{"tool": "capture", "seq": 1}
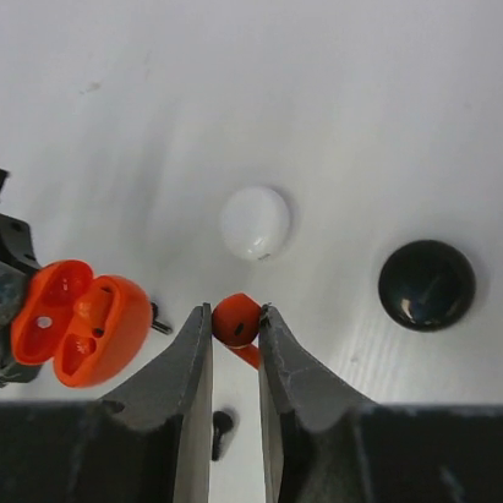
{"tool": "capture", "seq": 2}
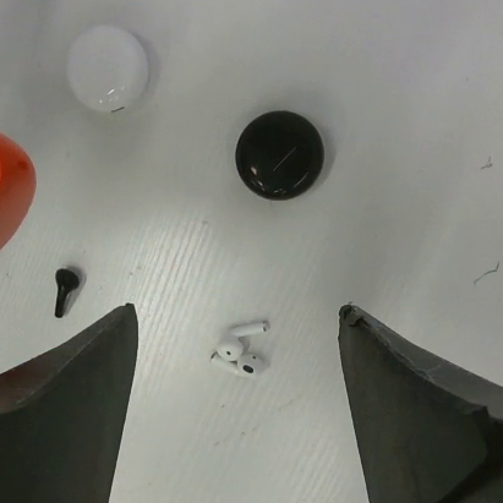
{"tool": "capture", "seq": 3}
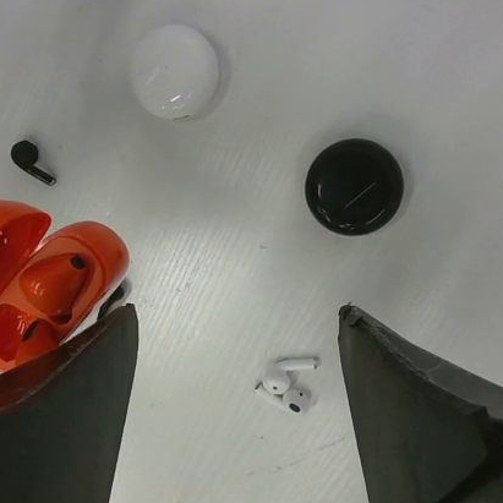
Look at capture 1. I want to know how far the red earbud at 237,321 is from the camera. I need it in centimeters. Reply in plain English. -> The red earbud at 237,321 is at a depth of 14 cm.
